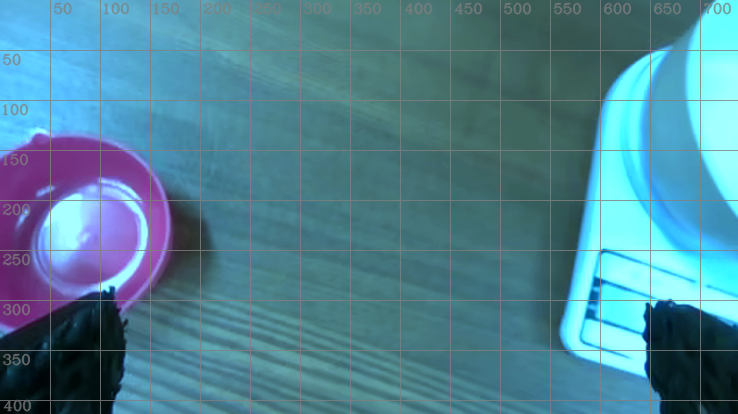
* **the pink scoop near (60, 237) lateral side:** Left.
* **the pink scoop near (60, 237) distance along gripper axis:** 15.1 cm.
